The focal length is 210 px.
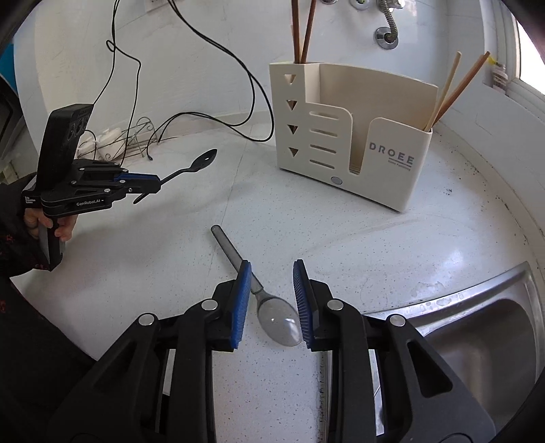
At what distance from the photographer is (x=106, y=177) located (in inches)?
7.89

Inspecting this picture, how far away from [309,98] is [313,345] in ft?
0.84

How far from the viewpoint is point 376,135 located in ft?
0.66

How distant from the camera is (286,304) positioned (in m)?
0.18

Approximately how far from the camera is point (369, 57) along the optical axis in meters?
0.36

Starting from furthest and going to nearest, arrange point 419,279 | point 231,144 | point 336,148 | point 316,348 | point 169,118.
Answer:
point 169,118 → point 231,144 → point 336,148 → point 419,279 → point 316,348

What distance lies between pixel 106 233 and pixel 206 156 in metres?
0.22

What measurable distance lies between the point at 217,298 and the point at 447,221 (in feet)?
1.02

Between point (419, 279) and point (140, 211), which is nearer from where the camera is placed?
point (419, 279)

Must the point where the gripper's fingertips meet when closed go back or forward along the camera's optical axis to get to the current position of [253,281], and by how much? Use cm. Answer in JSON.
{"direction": "forward", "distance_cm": 6.9}

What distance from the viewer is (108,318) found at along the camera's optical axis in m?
0.17

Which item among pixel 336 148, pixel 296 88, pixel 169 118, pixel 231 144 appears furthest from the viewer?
pixel 169 118

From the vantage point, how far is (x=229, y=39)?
0.35m

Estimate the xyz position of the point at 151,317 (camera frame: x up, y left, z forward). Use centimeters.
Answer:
(-4.0, 4.7, 6.5)

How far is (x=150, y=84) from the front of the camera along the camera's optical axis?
41.7 centimetres

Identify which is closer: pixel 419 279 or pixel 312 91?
pixel 419 279

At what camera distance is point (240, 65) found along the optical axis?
40.7 cm

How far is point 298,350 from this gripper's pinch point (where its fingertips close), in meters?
0.09

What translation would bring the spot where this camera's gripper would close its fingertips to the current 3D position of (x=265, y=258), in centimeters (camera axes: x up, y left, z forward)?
(-1.0, 0.8, 9.3)

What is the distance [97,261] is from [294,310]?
0.952 feet

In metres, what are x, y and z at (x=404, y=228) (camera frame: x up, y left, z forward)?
(-0.017, -0.169, 0.226)

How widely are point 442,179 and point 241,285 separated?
1.312 feet

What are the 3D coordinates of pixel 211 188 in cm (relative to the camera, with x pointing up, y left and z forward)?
(4.4, 9.5, 32.2)

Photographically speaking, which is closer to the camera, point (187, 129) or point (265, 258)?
point (265, 258)

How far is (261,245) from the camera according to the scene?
235 millimetres

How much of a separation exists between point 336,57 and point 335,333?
1.766 ft

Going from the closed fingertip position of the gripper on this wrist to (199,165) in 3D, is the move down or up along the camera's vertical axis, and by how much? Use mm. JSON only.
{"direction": "up", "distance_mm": 98}
